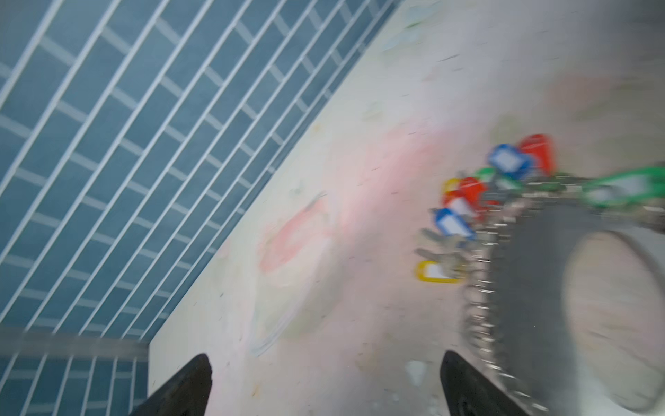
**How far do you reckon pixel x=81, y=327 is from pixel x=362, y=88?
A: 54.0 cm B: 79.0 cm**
B

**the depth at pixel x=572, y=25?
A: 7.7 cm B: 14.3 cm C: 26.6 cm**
C

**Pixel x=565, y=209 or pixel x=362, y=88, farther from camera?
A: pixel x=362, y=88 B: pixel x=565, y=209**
A

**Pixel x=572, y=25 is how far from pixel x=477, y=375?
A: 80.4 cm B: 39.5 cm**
B

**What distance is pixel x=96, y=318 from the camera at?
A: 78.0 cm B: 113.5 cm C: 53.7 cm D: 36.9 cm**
C

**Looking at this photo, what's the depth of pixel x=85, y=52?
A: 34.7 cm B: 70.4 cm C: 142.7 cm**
A

